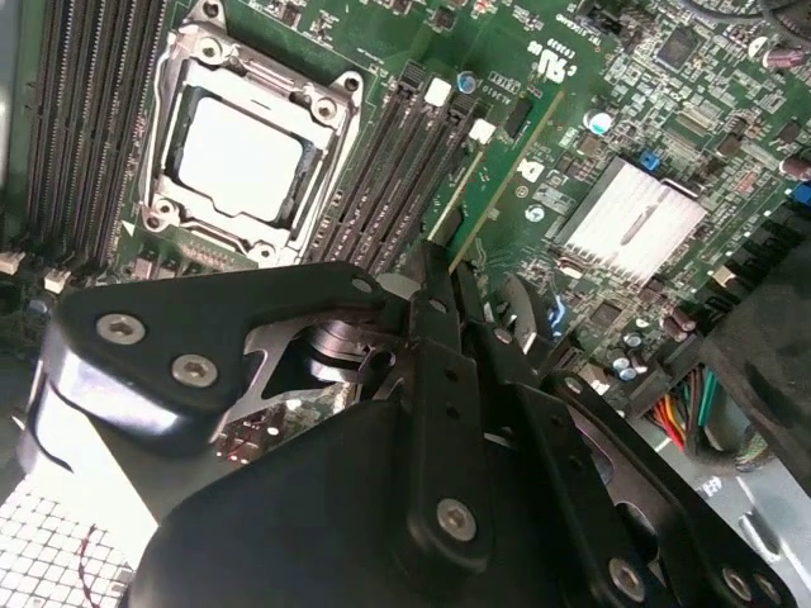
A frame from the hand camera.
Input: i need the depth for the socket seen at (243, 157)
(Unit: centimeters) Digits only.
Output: 20.3
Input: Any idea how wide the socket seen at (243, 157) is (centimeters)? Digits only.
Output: 7.5
